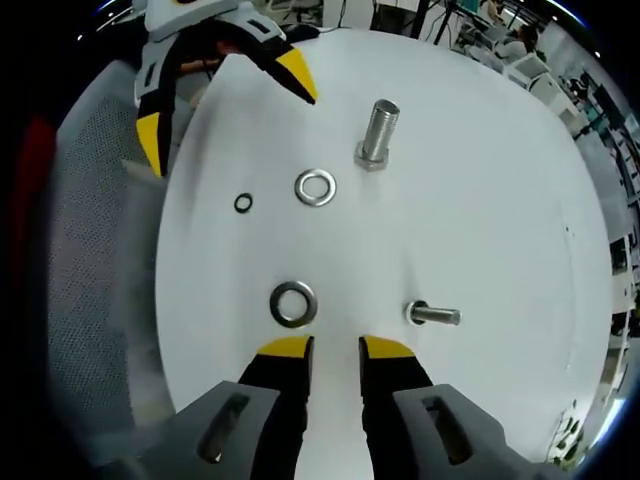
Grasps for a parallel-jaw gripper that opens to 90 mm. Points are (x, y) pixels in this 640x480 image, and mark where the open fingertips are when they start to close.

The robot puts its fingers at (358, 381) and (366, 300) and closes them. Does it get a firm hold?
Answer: No

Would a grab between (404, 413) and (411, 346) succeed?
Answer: No

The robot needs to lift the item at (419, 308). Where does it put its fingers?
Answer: [[395, 322], [462, 305]]

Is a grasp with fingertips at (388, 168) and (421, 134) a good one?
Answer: No

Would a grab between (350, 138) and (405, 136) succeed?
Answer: Yes

